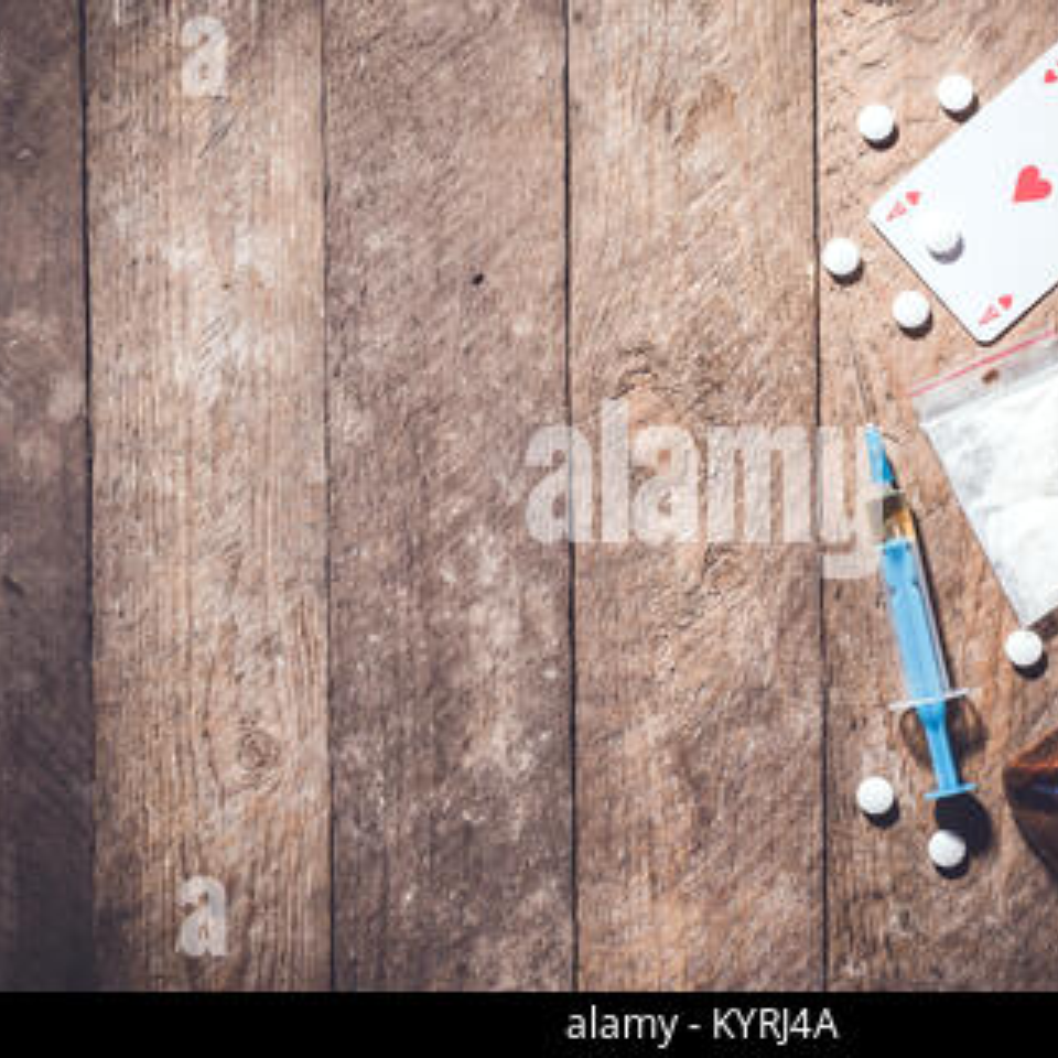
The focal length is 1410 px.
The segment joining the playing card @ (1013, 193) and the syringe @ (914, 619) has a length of 14.2 centimetres.
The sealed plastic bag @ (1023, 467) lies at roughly 46.1 centimetres from the camera.
